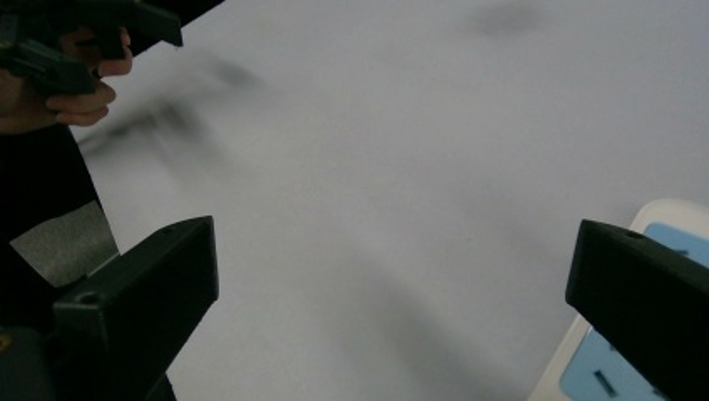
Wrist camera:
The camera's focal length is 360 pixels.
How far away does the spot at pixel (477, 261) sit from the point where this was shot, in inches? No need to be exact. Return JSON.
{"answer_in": 7}
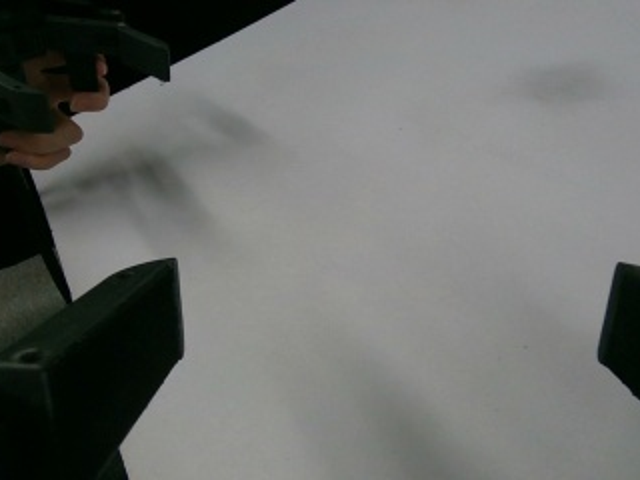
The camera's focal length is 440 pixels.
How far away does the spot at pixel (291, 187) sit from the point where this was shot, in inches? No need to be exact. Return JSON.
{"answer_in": 12}
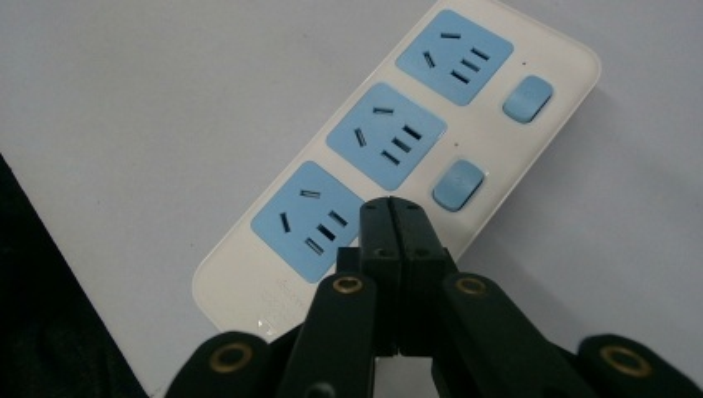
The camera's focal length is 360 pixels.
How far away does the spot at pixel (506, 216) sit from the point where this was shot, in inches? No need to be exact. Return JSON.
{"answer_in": 6}
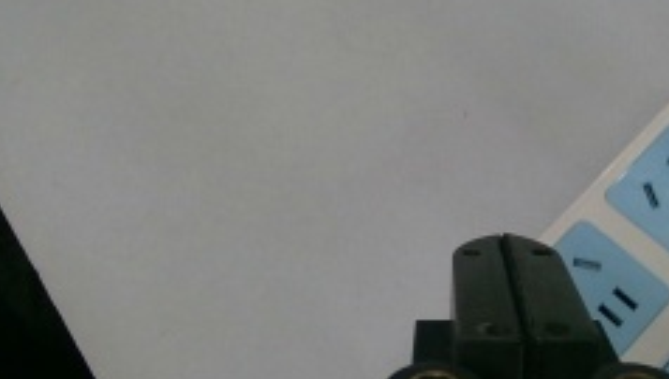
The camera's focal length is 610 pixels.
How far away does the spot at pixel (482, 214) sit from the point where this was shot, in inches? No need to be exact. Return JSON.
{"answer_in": 8}
